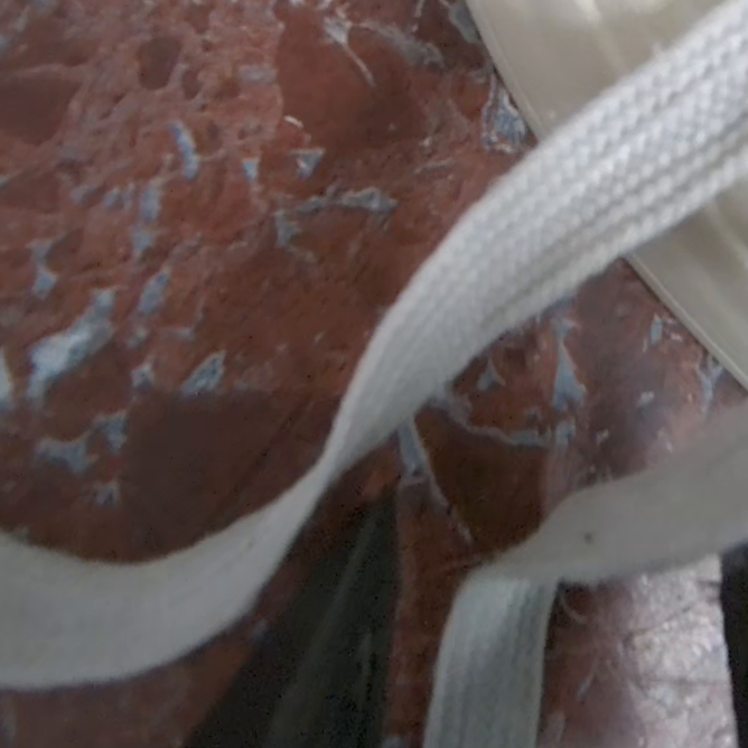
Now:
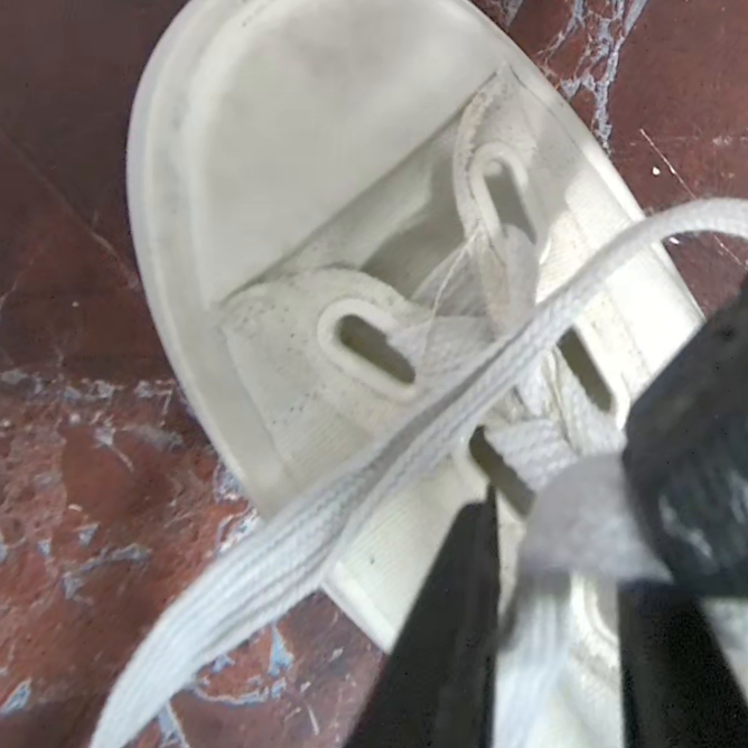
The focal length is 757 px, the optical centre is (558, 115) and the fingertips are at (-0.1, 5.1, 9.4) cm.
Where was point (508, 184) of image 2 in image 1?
out of view
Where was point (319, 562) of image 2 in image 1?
out of view
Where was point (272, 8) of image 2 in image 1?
out of view
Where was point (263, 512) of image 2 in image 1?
[644, 49]
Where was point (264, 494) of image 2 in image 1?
[641, 20]
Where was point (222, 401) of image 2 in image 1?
out of view
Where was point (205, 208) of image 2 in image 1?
out of view
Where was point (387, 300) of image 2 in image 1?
out of view
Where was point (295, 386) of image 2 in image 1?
out of view
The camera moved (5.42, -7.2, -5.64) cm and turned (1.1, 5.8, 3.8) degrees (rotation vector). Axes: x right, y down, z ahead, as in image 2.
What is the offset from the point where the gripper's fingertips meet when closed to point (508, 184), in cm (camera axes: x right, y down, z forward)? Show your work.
Match in image 1: out of view, so can't triangulate
Depth by eye ~ 14.7 cm
Right of the camera = (x - centre x) * depth / focal length = (508 - 558) * 14.7 / 757 = -1.0 cm
Down from the camera = (y - centre y) * depth / focal length = (184 - 115) * 14.7 / 757 = 1.3 cm
From the fingertips = (right, down, depth) - fingertips = (-1.0, 1.3, 14.7) - (-0.1, 5.1, 9.4) = (-0.9, -3.8, 5.3) cm
Would closing now pinch that exact spot? no
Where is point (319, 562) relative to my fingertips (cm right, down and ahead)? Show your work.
Match in image 1: out of view, so can't triangulate
Depth by eye ~ 13.3 cm
Right of the camera ~ -4.2 cm
Down from the camera ~ 7.4 cm
From the fingertips = (right, down, depth) - fingertips = (-4.2, 7.4, 13.3) - (-0.1, 5.1, 9.4) = (-4.1, 2.3, 3.9) cm
Would closing now pinch that exact spot? no
